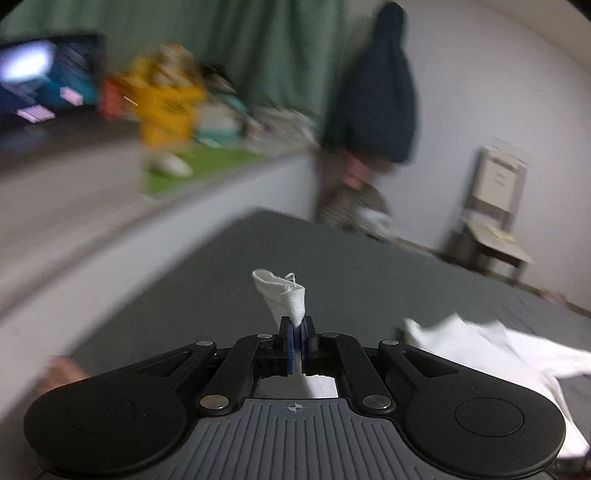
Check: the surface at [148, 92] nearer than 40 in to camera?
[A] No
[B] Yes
B
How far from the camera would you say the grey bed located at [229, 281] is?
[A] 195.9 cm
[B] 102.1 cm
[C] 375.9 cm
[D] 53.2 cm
D
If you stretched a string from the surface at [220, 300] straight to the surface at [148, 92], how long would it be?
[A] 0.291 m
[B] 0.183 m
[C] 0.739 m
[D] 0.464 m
C
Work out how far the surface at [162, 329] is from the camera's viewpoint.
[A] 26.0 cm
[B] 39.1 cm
B
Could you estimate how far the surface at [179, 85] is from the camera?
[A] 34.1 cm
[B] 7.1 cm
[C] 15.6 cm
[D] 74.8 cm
D
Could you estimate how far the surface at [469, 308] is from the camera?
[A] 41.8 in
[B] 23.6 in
B
